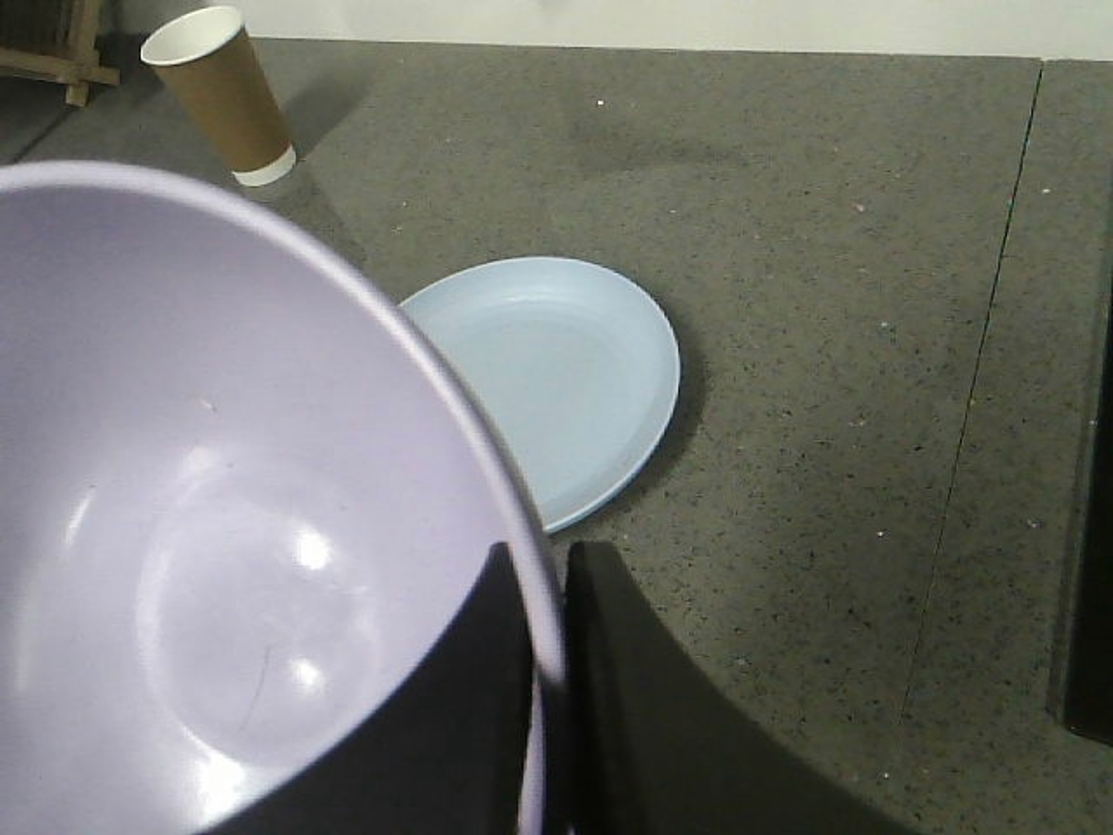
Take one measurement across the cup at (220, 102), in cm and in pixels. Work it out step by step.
Physical size ~ 7.1 cm
Endpoints: (196, 121), (261, 70)
Size in pixels = sqrt((261 - 196)**2 + (121 - 70)**2) = 83 px
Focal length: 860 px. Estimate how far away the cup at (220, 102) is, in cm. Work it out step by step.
Distance = focal length * physical size / size in pixels = 860 * 7.1 / 83 = 73.6 cm
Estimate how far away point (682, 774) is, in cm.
6.6
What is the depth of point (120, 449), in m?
0.161
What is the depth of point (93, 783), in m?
0.155
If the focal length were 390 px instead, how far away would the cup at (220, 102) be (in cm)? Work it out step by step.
Distance = focal length * physical size / size in pixels = 390 * 7.1 / 83 = 33.4 cm
